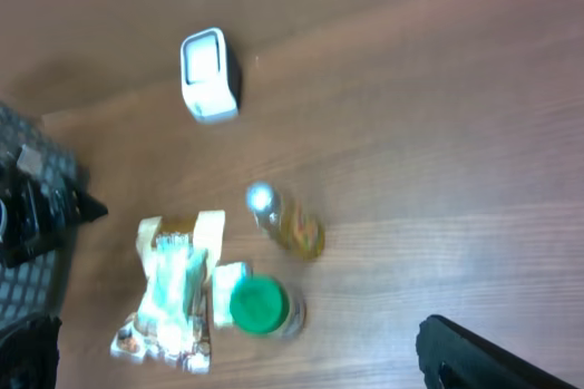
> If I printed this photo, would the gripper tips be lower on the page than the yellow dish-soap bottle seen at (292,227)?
Yes.
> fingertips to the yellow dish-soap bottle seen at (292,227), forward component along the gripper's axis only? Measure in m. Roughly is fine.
That'd be 0.28 meters.
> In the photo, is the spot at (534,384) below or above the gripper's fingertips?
The spot at (534,384) appears below the gripper's fingertips in the photo.
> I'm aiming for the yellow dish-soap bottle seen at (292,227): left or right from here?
Looks like right.
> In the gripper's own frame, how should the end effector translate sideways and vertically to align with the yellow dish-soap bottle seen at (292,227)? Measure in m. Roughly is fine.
Go 0.05 meters right and 0.12 meters down.
